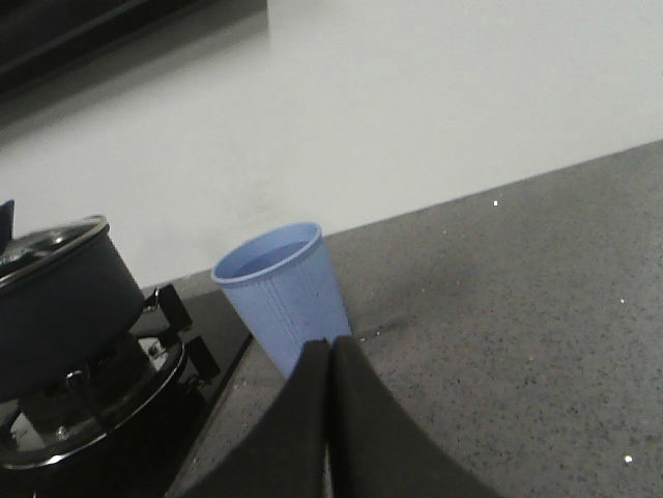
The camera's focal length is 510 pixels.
What does the light blue ribbed cup measure across? Write "missing" for anything that's not in the picture.

It measures about 7.0 cm.

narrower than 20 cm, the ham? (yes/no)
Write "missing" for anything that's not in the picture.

missing

